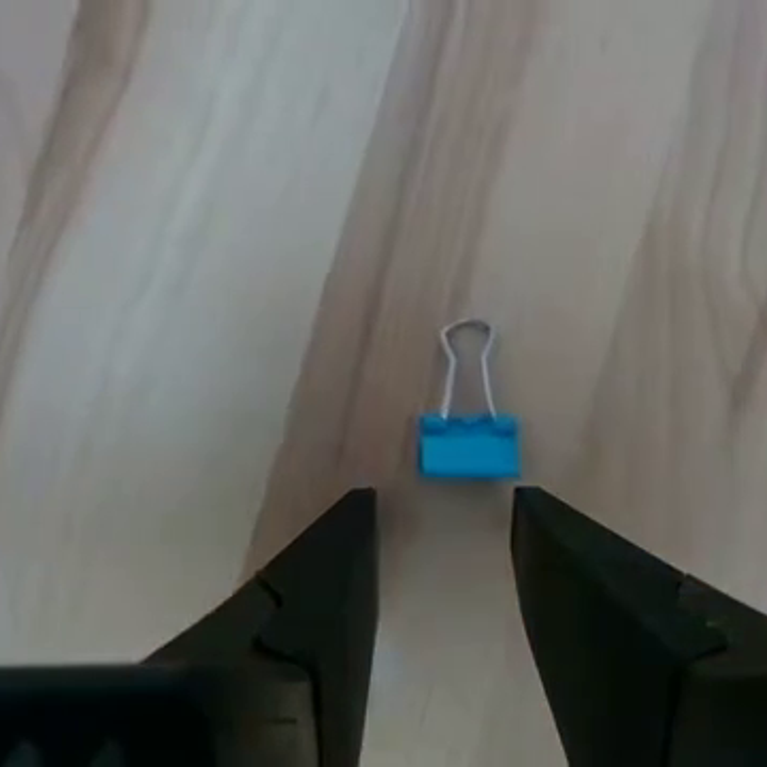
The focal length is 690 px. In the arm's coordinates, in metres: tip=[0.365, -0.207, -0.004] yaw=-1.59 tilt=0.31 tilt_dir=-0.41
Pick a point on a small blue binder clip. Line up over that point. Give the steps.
Small blue binder clip: at (469, 446)
Going straight down, the gripper lands at: (434, 507)
Error right in the image ~ 0.005 m
Error up in the image ~ 0.010 m
Image right, in the arm's axes = (cos(yaw), sin(yaw)) = (cos(-1.59), sin(-1.59)) = (-0.019, -1.000)
Image up, in the arm's axes = (-sin(yaw), cos(yaw)) = (1.000, -0.019)
Move = error right * image right + error up * image up = 0.005 * (-0.019, -1.000) + 0.010 * (1.000, -0.019) = (0.010, -0.005) m
Target = tip + move = (0.365, -0.207) + (0.010, -0.005) = (0.375, -0.212) m
Length of the move = sqrt(0.010**2 + (-0.005)**2) = 0.011 m
Already lined up (within 0.02 m)? 0.011 < 0.02, so yes
